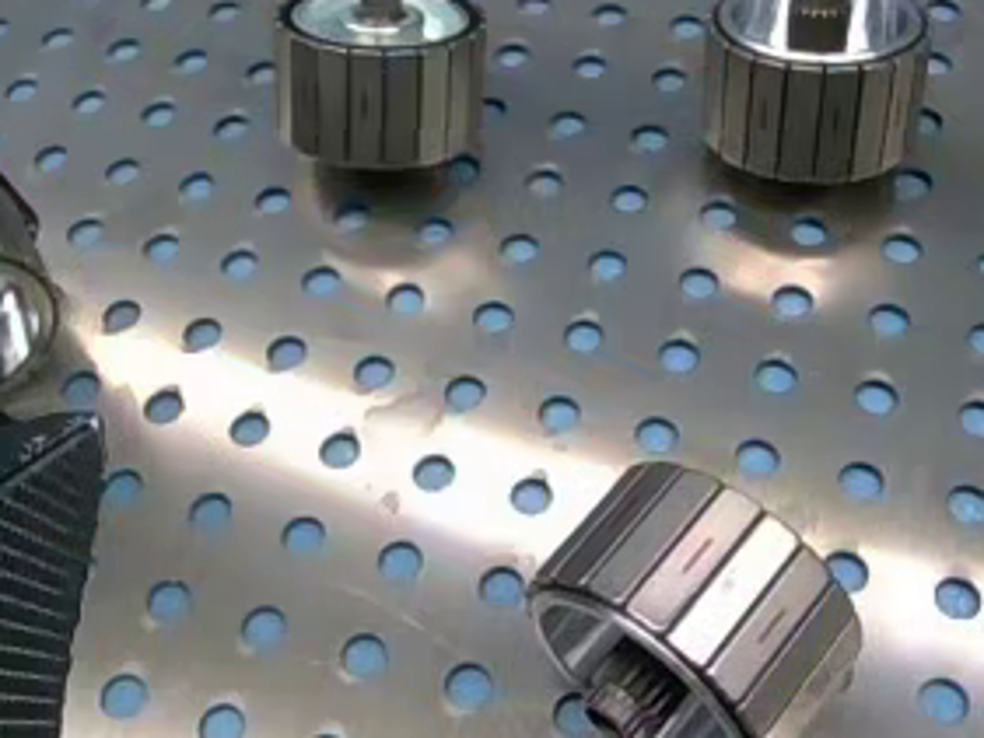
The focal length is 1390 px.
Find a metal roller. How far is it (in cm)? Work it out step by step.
Position in the image: (817, 61)
Edge pixels: (705, 80), (922, 80)
Size in the image = 922 − 705 = 217 px
Real size ≈ 3.8 cm
Depth = focal length × real size / size in the image = 1390 × 3.8 / 217 = 24.3 cm
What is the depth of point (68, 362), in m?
0.246
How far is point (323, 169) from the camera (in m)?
0.272
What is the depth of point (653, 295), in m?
0.247
